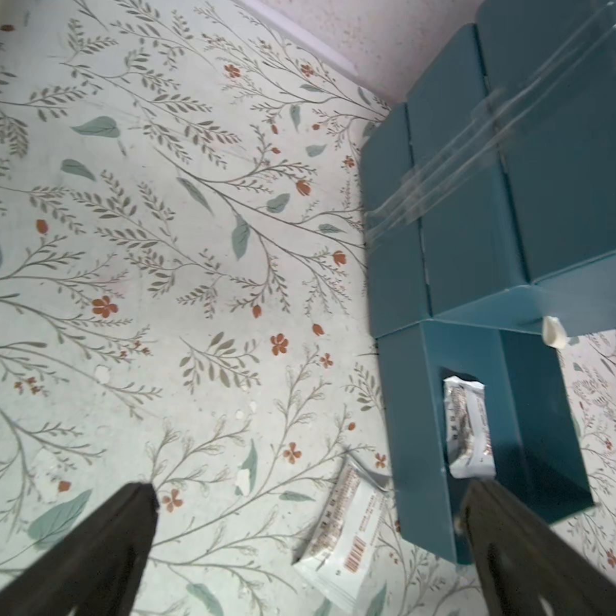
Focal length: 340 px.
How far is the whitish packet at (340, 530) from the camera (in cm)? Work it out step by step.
Actual size ≈ 4.5 cm
Edge pixels: (319, 520), (373, 547)
Size in pixels = √((373 − 319)² + (547 − 520)²) = 60 px
Distance = focal length × actual size ÷ size in pixels = 340 × 4.5 ÷ 60 = 25.5 cm
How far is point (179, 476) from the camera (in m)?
0.23
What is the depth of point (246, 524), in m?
0.24
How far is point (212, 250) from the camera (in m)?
0.28
